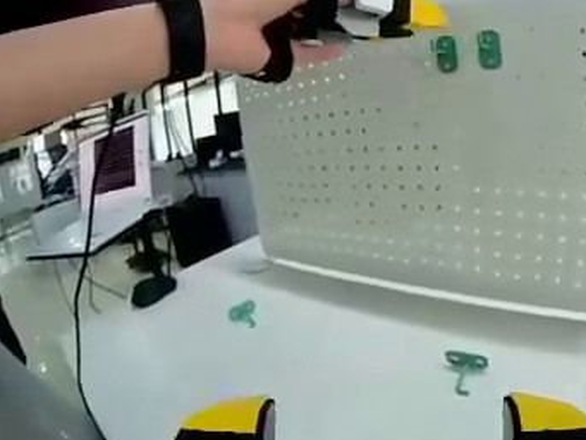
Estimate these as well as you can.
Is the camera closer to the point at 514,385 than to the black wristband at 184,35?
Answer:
No.
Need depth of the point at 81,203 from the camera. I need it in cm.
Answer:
Around 98.7 cm.
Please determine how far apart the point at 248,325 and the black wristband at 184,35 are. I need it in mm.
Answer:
I get 392 mm.
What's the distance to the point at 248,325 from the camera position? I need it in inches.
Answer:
Close to 19.4 in.
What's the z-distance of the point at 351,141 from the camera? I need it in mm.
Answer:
I'd say 486 mm.
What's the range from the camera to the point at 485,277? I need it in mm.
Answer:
I'd say 401 mm.
